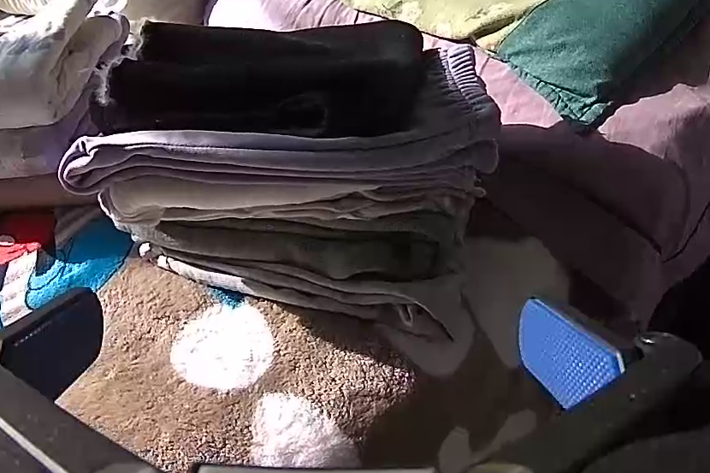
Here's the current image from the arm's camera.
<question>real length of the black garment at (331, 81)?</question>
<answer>Roughly 20.7 centimeters.</answer>
